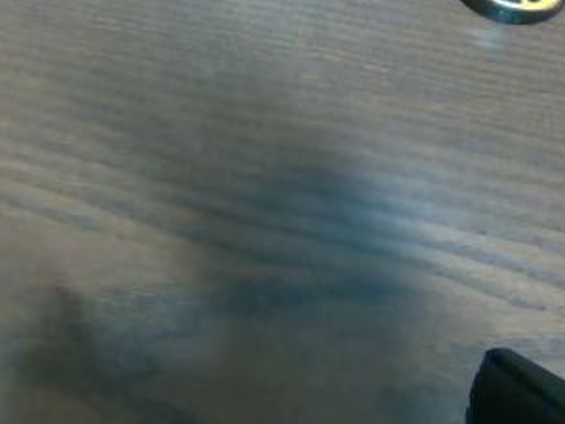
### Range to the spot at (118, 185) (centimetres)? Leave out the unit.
19.0

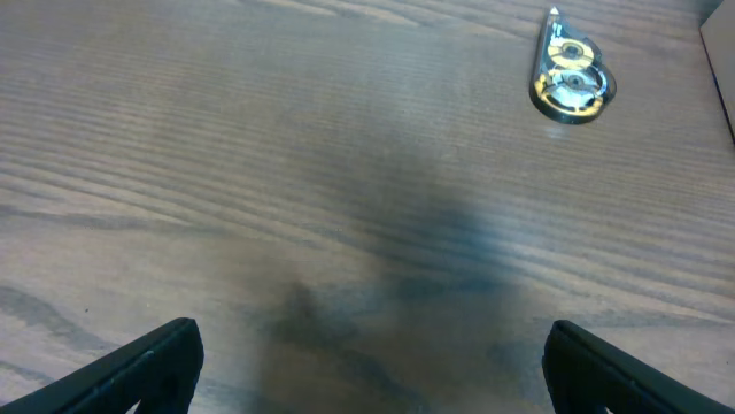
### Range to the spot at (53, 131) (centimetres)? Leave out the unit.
22.4

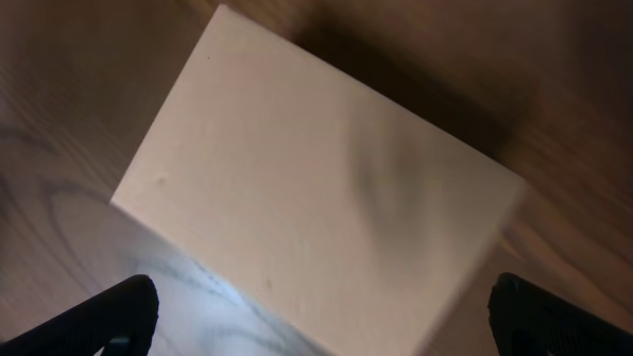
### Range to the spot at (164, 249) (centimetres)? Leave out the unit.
31.5

